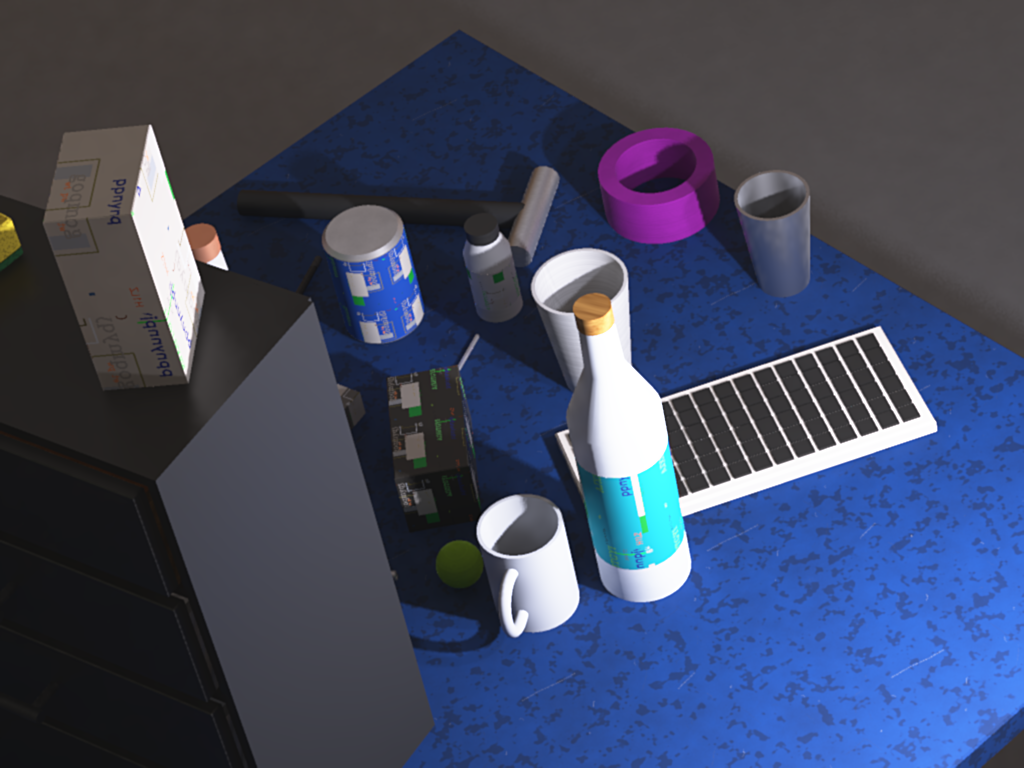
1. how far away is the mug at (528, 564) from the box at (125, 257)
Around 0.57 metres
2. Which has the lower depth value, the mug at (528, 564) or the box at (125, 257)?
The box
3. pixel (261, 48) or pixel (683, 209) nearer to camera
Pixel (683, 209)
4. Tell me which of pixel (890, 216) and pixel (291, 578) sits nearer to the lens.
Pixel (291, 578)
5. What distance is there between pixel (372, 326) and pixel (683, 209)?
Around 0.30 metres
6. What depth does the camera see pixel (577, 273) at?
Around 2.76 metres
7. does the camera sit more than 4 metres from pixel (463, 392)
No
